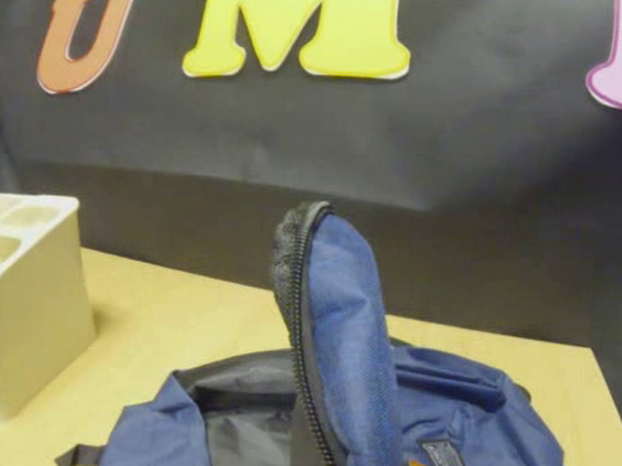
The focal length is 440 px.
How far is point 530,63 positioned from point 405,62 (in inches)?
5.78

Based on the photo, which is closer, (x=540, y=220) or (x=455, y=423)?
(x=455, y=423)

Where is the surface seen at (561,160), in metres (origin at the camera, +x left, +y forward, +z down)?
(-0.273, 0.436, -0.106)

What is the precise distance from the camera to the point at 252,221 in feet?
2.077

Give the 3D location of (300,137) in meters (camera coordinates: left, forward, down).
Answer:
(0.016, 0.574, -0.145)

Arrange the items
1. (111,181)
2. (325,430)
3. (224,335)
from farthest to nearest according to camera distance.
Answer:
(111,181)
(224,335)
(325,430)

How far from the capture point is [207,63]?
617mm

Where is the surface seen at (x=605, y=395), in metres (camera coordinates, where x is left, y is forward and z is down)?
(-0.354, 0.411, 0.211)

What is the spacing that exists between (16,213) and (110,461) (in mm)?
377

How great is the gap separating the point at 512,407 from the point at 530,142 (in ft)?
1.067

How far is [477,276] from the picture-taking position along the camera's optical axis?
528 millimetres

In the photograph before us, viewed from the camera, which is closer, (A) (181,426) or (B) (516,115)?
(A) (181,426)

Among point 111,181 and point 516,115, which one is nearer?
point 516,115

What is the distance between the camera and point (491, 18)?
0.437 meters

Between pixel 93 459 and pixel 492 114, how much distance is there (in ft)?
1.894

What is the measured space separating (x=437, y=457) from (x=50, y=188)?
2.938 feet

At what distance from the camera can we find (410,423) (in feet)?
1.068

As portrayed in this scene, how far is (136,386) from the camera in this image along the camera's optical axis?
1.435ft

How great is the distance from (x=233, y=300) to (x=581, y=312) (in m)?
0.484

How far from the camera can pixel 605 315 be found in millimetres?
465

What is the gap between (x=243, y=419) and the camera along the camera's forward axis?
0.352 meters

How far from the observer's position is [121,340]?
1.718 feet

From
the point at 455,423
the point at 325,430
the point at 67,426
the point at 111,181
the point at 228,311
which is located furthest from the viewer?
the point at 111,181
